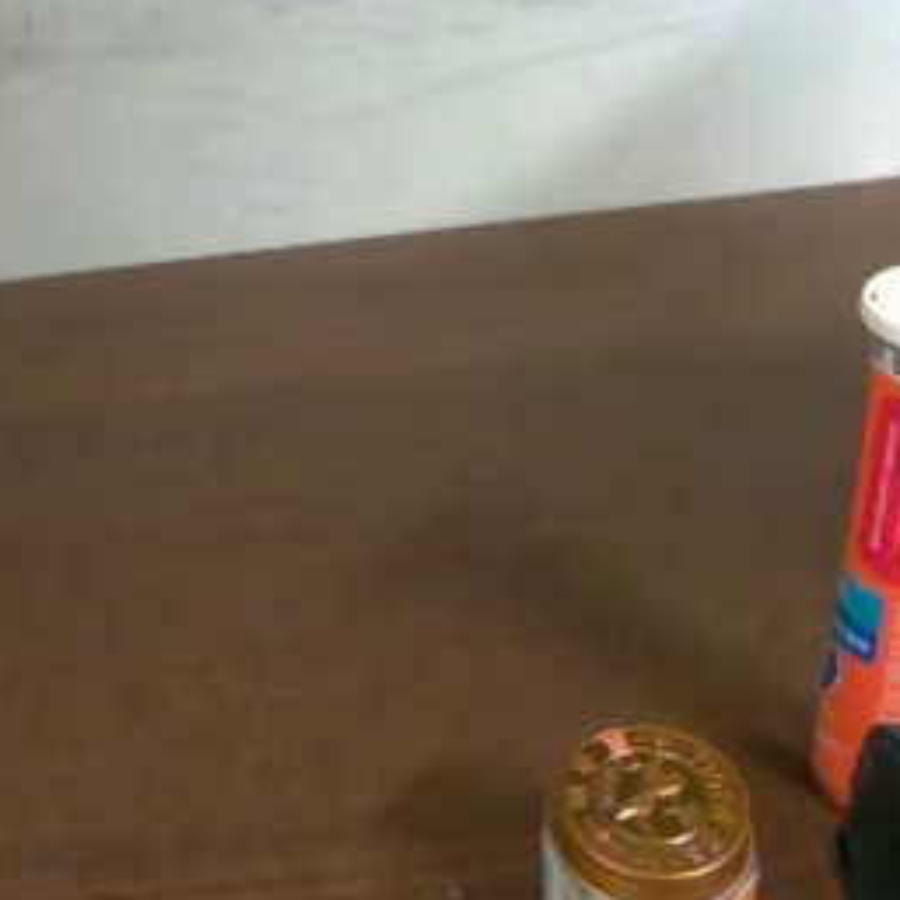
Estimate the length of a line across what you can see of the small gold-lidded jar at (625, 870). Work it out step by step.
Physical size ≈ 4.2 cm
Edges: (544, 870), (758, 870)
Apparent size = 758 - 544 = 214 px
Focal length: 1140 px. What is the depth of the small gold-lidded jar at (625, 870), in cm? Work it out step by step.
Distance = focal length · physical size / apparent size = 1140 · 4.2 / 214 = 22.4 cm
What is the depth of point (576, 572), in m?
0.369
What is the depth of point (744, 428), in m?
0.429
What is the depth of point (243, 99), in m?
0.602
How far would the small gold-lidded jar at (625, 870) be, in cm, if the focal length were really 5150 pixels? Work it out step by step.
Distance = focal length · physical size / apparent size = 5150 · 4.2 / 214 = 101.1 cm
